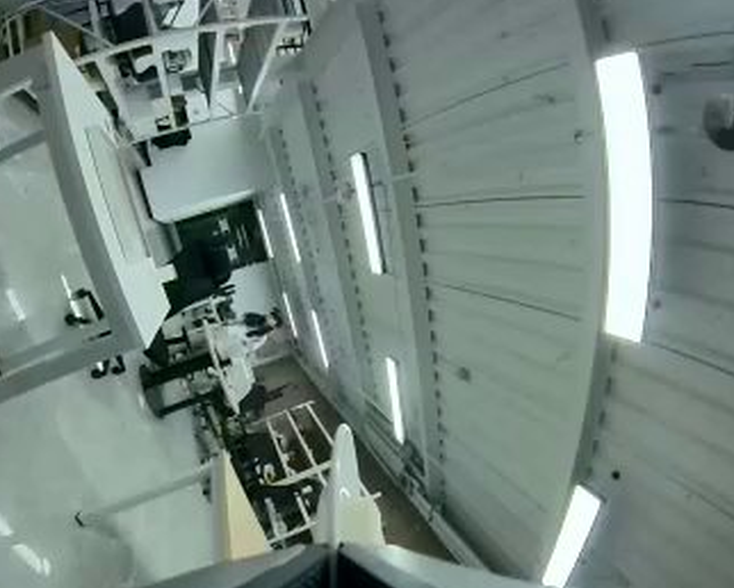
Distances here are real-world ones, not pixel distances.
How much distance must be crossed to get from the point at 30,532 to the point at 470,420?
3.07 metres

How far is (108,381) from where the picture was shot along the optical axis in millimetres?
1716

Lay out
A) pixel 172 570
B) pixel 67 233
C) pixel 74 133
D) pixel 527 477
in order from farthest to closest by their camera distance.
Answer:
pixel 527 477, pixel 67 233, pixel 172 570, pixel 74 133

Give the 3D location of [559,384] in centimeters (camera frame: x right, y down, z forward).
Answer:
(119.5, 50.3, 195.0)

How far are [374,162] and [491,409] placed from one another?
2395 millimetres

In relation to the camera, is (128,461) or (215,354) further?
(215,354)

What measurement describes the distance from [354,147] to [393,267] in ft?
4.33

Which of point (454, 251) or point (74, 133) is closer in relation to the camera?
point (74, 133)

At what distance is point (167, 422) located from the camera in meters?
2.54

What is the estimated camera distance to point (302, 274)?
13.907ft

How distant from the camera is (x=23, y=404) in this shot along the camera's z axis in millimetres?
861

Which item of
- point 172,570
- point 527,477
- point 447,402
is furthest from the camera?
point 447,402

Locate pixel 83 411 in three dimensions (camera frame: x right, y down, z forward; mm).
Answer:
(-1372, 500, 1277)

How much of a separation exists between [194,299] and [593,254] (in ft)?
7.30

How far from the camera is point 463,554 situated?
2.77 metres

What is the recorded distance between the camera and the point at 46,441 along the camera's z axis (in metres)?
0.90

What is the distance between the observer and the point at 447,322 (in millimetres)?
2918

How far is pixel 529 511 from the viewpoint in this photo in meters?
2.31

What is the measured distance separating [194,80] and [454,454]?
4.50 m

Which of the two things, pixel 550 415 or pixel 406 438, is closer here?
pixel 550 415

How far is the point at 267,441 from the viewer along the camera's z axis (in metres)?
3.63

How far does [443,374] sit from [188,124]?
3318 millimetres

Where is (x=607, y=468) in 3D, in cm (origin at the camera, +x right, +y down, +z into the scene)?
(140.4, 90.7, 160.1)
